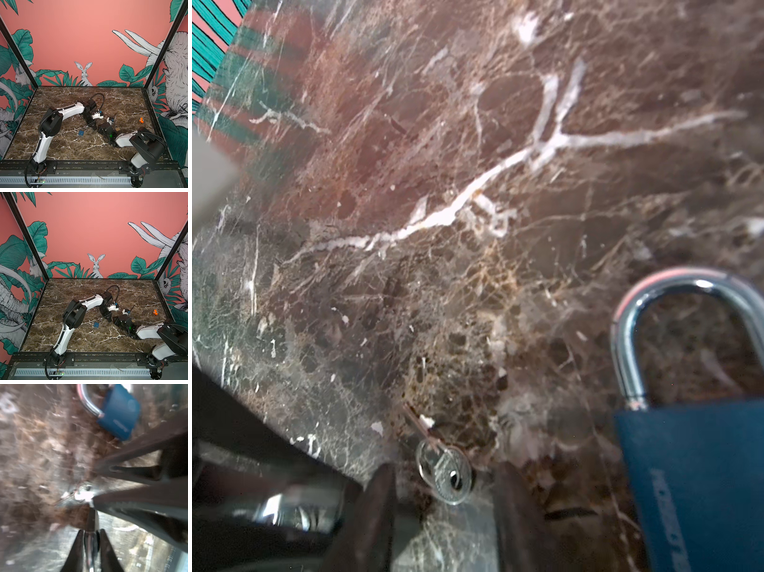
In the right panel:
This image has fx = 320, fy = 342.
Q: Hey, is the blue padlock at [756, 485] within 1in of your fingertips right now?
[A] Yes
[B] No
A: [B]
